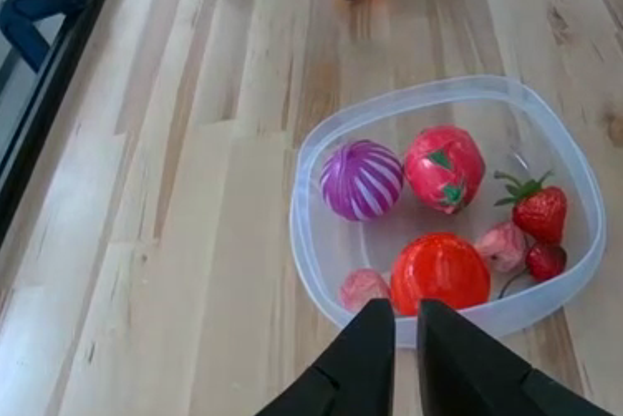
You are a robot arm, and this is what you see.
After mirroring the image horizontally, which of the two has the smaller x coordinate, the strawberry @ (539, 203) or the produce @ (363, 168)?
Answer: the strawberry
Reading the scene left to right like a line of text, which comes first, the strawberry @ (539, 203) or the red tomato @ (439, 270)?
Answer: the red tomato
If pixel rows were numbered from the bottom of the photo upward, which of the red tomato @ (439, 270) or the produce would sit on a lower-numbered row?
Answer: the red tomato
